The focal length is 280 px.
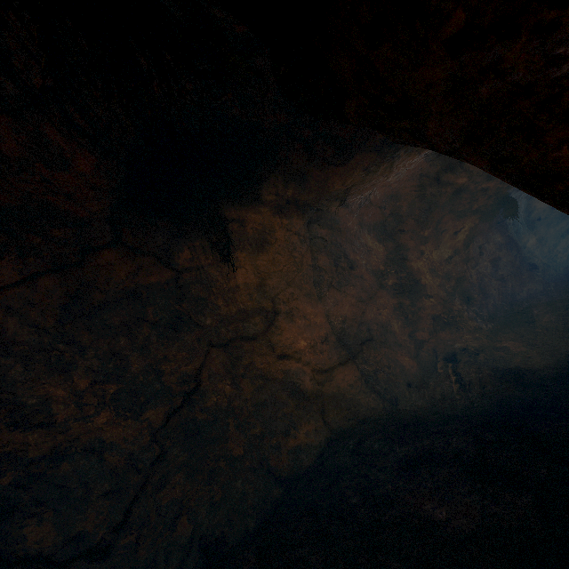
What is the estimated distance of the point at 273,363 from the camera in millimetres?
5586

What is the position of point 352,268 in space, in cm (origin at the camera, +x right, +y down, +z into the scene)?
(182, -42, 763)

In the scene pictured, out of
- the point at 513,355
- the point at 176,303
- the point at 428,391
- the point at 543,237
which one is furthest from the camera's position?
the point at 543,237

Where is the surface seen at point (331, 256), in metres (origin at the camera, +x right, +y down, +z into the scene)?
(1.20, -0.72, 7.29)

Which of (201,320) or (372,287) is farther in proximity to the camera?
(372,287)

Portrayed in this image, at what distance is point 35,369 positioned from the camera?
386 cm

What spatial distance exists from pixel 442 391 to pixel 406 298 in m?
3.39

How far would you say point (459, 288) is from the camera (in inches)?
424

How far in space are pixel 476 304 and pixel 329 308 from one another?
7.00m

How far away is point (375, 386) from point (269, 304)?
313cm

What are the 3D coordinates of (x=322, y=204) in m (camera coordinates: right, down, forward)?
(0.82, -1.74, 6.16)

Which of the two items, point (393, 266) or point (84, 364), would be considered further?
point (393, 266)

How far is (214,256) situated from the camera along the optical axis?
5387 mm

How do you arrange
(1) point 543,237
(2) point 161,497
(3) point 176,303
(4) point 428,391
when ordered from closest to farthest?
1. (2) point 161,497
2. (3) point 176,303
3. (4) point 428,391
4. (1) point 543,237

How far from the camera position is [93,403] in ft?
13.8

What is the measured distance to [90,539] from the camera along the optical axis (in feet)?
11.9

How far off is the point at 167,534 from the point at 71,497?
4.58 ft

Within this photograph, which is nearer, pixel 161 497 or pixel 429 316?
pixel 161 497

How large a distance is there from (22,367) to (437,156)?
927cm

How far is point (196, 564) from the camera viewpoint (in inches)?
135

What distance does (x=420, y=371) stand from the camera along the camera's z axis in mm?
6707

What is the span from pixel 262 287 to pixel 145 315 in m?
2.32

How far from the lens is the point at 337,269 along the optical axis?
7.33 metres
